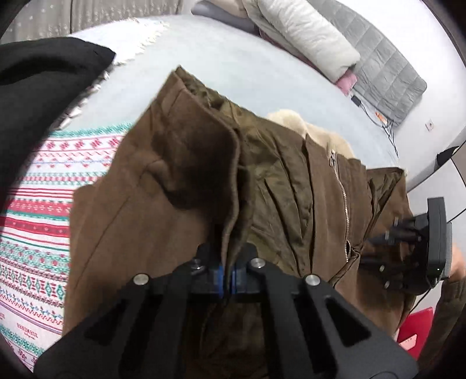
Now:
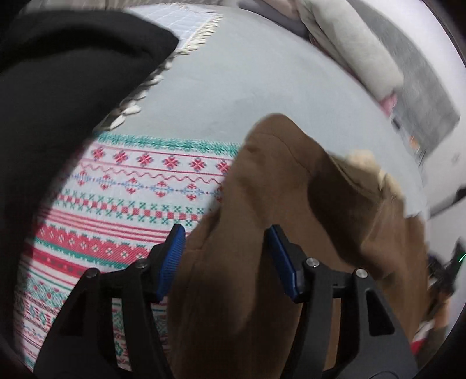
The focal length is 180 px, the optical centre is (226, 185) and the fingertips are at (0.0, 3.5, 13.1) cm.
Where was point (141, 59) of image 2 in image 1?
[80, 74]
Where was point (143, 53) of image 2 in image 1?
[82, 69]
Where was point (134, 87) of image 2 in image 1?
[75, 96]
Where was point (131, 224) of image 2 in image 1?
[66, 187]
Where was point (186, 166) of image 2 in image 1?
[105, 144]
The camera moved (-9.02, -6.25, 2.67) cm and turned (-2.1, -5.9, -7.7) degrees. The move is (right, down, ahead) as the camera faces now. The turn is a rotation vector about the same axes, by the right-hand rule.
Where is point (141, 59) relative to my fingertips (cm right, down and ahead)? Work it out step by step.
Match in image 1: (80, 74)
Lens distortion: too large to triangulate
Estimated depth ≈ 18.0 cm
Right of the camera ≈ -11.7 cm
Down from the camera ≈ -17.1 cm
From the fingertips = (right, down, depth) - fingertips = (-11.7, -17.1, 18.0) - (0.0, 3.5, 13.1) = (-11.7, -20.6, 4.9) cm
Between the fingers? no
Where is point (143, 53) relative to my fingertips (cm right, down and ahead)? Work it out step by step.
Match in image 1: (82, 69)
Lens distortion: too large to triangulate
Estimated depth ≈ 17.7 cm
Right of the camera ≈ -11.4 cm
Down from the camera ≈ -18.1 cm
From the fingertips = (right, down, depth) - fingertips = (-11.4, -18.1, 17.7) - (0.0, 3.5, 13.1) = (-11.4, -21.6, 4.6) cm
Between the fingers? no
